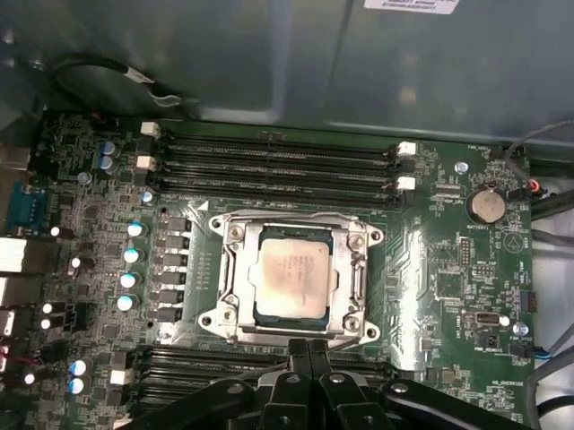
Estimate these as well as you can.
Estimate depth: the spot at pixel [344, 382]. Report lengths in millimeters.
110
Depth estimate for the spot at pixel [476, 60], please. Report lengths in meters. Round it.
0.14
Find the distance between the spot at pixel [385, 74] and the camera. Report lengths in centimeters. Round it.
16
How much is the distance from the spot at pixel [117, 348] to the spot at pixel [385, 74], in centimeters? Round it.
20
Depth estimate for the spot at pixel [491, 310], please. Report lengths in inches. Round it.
8
